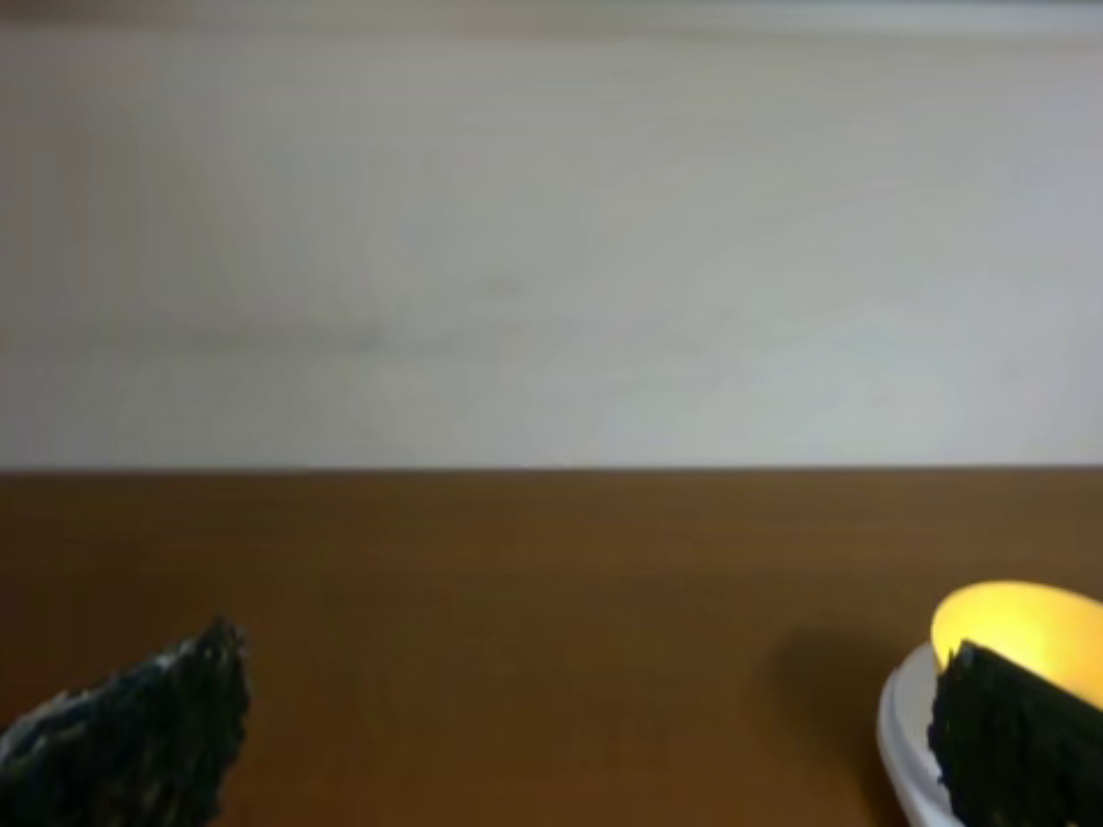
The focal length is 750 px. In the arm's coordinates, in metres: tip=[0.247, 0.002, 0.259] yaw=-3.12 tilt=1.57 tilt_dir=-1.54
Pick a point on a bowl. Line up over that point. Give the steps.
Bowl: pixel (1074, 658)
Where the gripper would land: below the picture
Gap right in the picture ≈ 0.254 m
Gap up in the picture ≈ 0.229 m
Picture right, in the arm's axes = (cos(yaw), sin(yaw)) = (cos(-3.12), sin(-3.12)) = (-1.000, -0.022)
Picture up, in the arm's axes = (-sin(yaw), cos(yaw)) = (0.022, -1.000)
Move = gap right · picture right + gap up · picture up = 0.254 · (-1.000, -0.022) + 0.229 · (0.022, -1.000) = (-0.249, -0.235) m
Goal = tip + move = (0.247, 0.002) + (-0.249, -0.235) = (-0.002, -0.233) m
Length of the move = √((-0.249)² + (-0.235)²) = 0.342 m
Lined up to begin with (within 0.02 m)? 0.342 ≥ 0.02, so no
